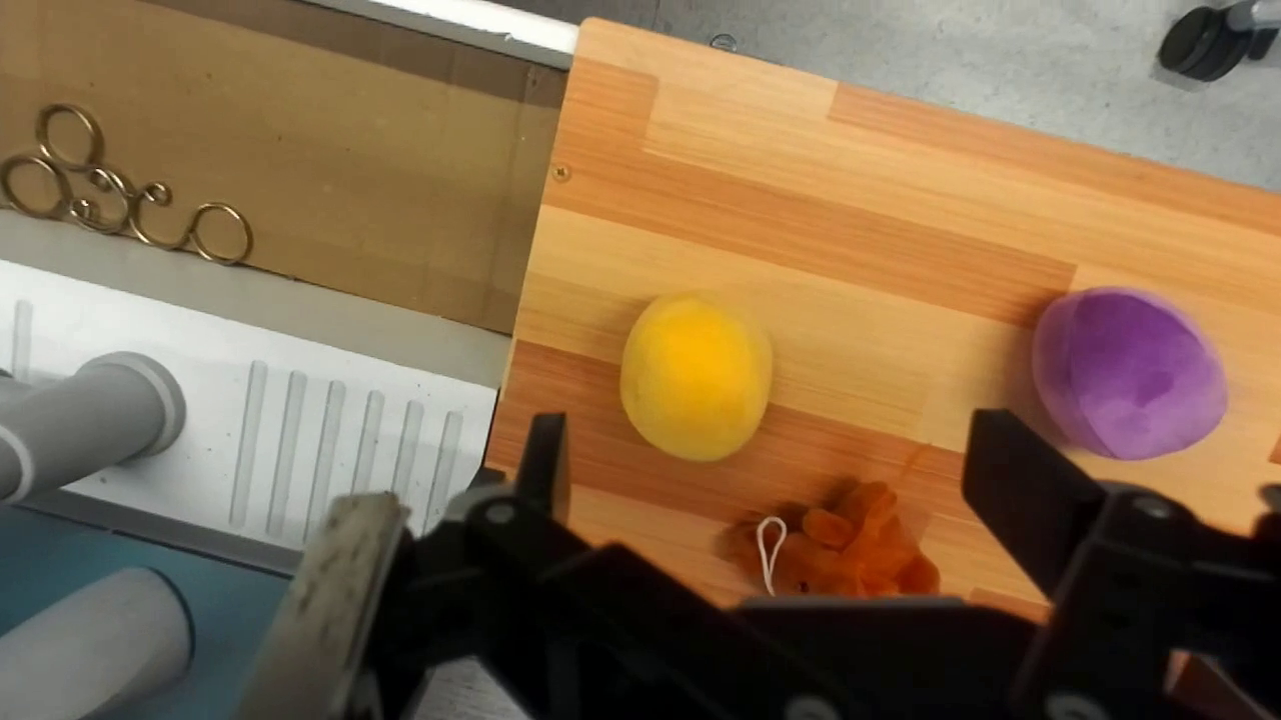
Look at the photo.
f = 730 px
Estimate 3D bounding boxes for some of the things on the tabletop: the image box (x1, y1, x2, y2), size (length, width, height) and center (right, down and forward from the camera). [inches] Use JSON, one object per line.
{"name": "yellow ball", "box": [620, 293, 773, 461], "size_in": [2.4, 2.2, 2.1], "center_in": [0.9, 0.1, 11.9]}

